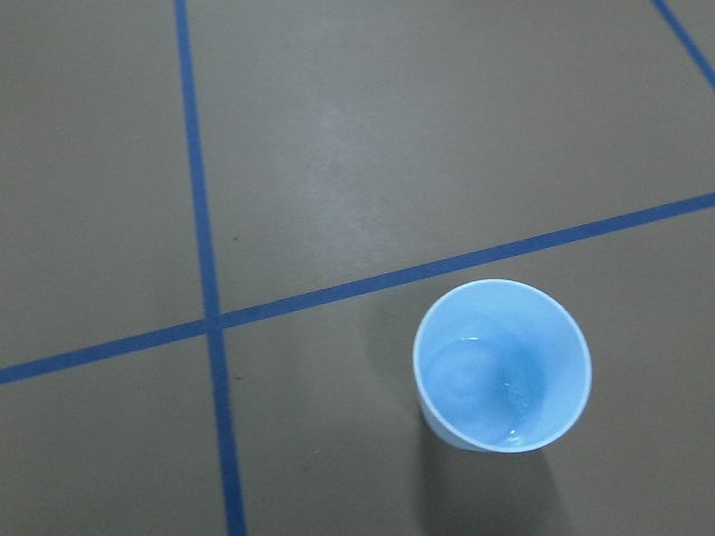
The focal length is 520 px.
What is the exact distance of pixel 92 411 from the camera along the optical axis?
313mm

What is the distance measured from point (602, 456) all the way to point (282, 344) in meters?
0.198

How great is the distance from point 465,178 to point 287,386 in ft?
0.611

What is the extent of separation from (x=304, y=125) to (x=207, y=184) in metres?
0.084

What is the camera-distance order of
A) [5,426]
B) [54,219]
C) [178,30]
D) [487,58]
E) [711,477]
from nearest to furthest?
[711,477] < [5,426] < [54,219] < [487,58] < [178,30]

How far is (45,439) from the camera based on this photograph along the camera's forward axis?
0.308 meters

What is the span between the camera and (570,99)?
0.382 meters

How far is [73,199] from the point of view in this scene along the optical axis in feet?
1.226

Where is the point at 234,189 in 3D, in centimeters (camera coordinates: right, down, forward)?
(-8.9, -5.5, 36.9)

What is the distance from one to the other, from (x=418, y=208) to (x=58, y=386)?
0.846 feet

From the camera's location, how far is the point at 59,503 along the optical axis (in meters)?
0.294

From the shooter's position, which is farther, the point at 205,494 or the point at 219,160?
the point at 219,160

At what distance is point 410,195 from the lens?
14.14 inches

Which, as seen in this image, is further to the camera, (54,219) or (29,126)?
(29,126)

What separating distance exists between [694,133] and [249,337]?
341mm

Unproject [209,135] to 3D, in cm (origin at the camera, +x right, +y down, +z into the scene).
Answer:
(-11.1, -9.8, 38.8)

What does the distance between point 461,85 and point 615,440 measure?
26.6 cm

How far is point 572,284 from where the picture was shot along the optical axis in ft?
1.081

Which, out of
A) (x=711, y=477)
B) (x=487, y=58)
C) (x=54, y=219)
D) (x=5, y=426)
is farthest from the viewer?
(x=487, y=58)

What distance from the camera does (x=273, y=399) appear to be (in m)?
0.311

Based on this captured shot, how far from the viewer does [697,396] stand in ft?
0.985

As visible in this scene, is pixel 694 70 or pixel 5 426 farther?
pixel 694 70

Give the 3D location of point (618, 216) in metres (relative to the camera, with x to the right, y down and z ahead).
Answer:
(0.175, -0.034, 0.346)
